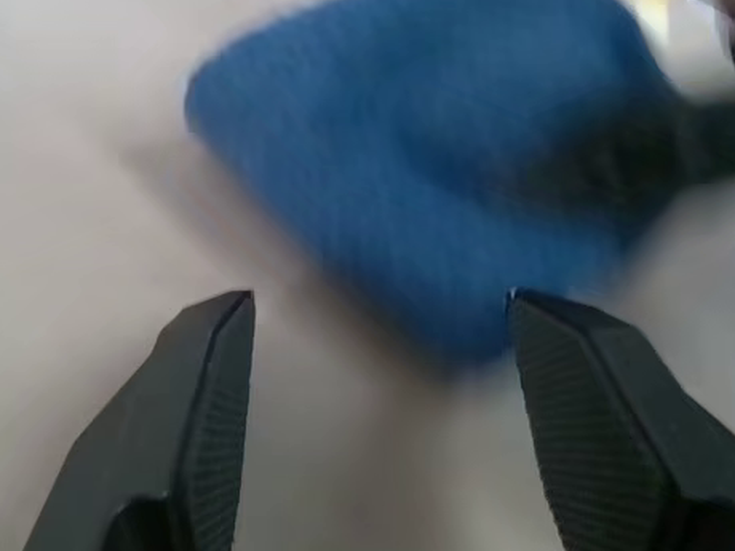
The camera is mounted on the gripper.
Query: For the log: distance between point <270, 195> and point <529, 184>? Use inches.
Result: 2.2
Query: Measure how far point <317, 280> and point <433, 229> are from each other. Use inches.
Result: 1.0
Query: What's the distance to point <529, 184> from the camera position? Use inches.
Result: 5.4
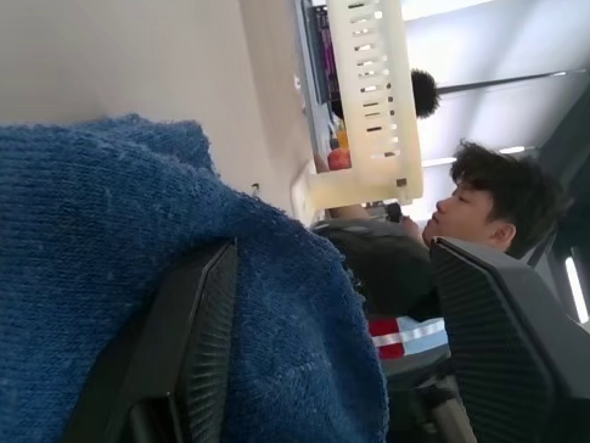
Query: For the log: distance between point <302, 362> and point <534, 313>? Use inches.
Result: 2.0
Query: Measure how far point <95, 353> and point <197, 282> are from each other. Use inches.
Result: 0.8
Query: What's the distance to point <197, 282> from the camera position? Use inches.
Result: 3.3
